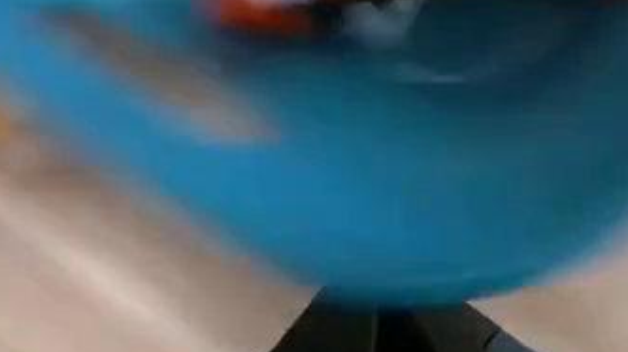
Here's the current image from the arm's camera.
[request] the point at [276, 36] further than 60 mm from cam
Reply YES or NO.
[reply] YES
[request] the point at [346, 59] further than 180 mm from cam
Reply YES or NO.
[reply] NO
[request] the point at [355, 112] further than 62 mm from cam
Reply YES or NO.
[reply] YES
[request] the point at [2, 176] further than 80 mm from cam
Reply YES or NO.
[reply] YES
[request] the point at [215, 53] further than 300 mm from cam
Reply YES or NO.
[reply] NO
